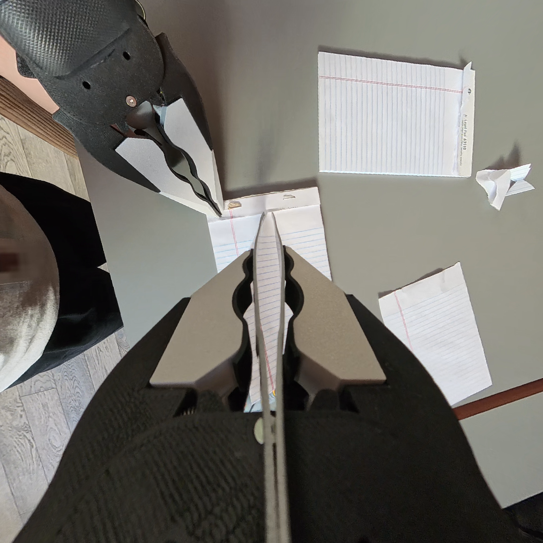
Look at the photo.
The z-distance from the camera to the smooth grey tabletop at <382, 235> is 28.2 cm.
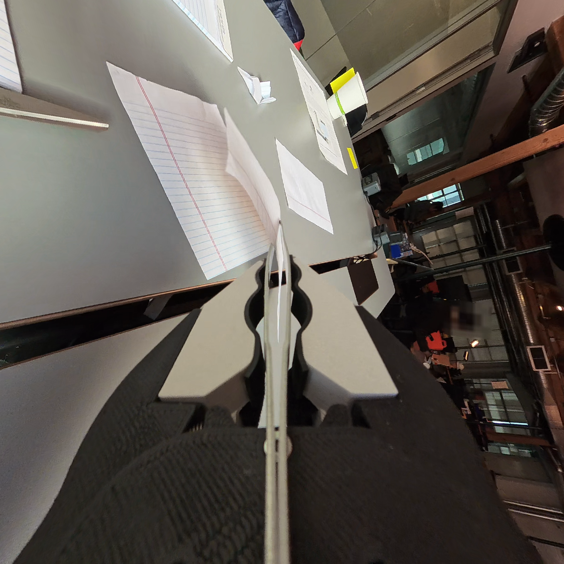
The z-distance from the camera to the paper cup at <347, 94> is 73.7 cm.
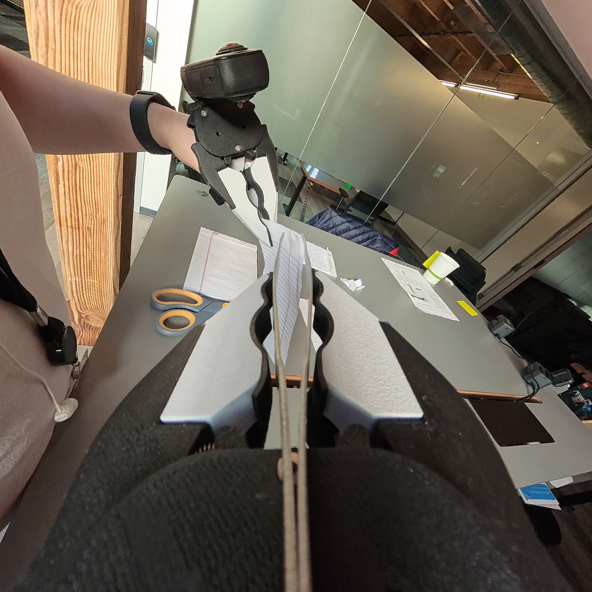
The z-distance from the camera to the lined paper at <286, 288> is 14.3 cm.
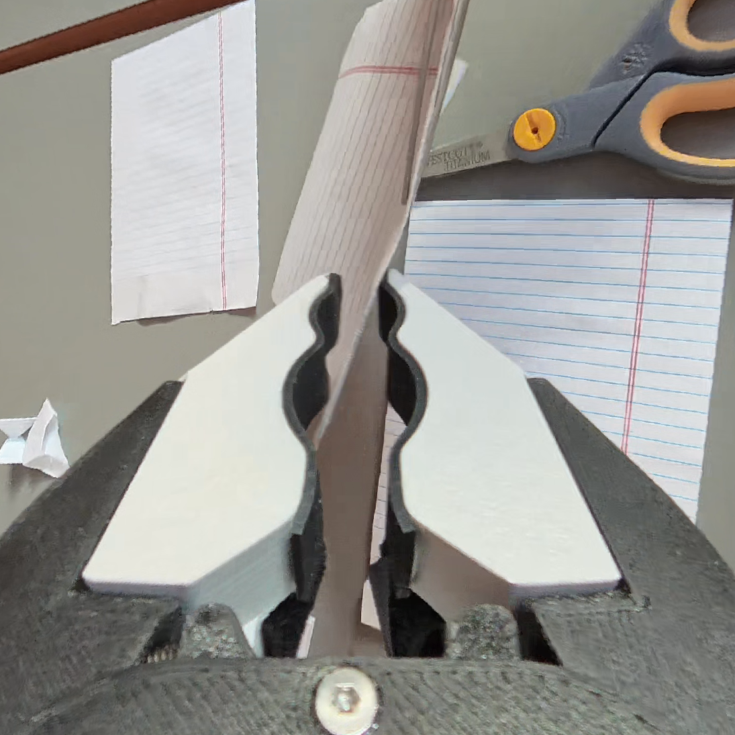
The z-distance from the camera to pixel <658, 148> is 19.5 cm.
